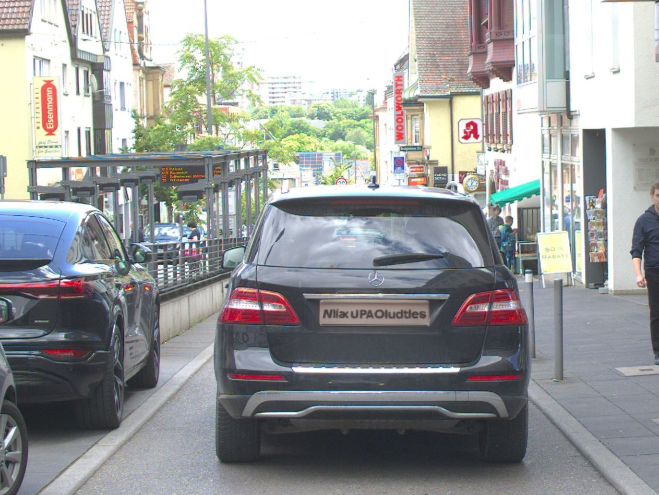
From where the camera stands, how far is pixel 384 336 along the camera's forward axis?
931 centimetres

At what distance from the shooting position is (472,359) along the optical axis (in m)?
9.28

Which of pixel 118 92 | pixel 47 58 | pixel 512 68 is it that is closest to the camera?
pixel 512 68

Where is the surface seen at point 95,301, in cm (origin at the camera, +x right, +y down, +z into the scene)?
(-154, 35, 1089)

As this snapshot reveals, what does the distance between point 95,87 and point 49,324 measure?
64.5 m

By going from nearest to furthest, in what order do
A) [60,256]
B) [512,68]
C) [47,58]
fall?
1. [60,256]
2. [512,68]
3. [47,58]

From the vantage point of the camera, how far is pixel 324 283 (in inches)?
366

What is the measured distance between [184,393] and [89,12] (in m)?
60.1

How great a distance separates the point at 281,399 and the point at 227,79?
3923cm

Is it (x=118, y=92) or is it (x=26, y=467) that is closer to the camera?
(x=26, y=467)

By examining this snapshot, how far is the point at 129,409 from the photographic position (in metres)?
11.8

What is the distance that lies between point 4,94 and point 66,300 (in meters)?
51.9

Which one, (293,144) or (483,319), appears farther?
(293,144)

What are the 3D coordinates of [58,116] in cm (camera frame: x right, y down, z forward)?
(-1017, -488, 6194)

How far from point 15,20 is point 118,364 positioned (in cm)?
5171

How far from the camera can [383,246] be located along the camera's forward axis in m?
9.33

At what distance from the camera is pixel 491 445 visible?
34.3ft

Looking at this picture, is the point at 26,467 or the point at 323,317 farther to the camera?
the point at 323,317

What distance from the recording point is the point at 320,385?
9.20 m

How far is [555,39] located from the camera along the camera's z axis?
3323 cm

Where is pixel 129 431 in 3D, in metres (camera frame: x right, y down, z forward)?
(-1.39, 1.27, 11.50)

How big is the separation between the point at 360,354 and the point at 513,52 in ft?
118

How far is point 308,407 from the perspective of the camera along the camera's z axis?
9.19 metres
